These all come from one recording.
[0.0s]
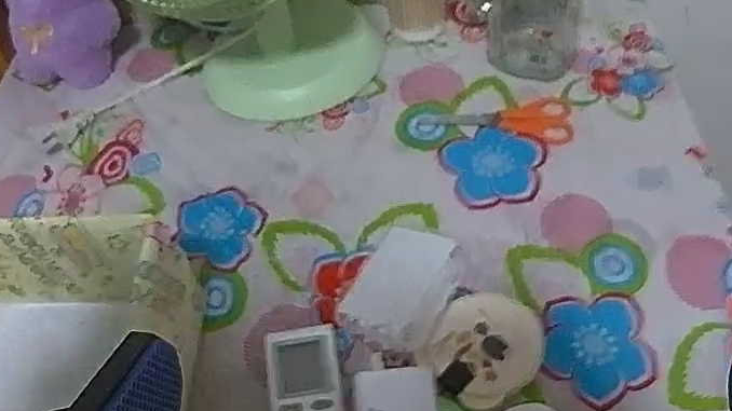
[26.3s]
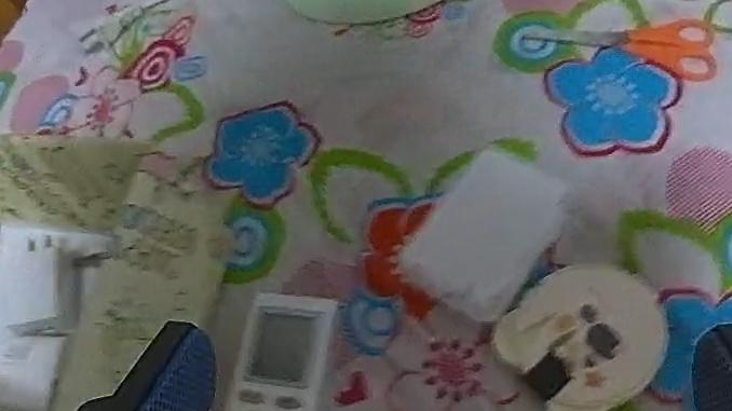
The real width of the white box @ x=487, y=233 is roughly 6.1 centimeters.
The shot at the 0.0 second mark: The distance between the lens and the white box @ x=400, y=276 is 41.8 centimeters.
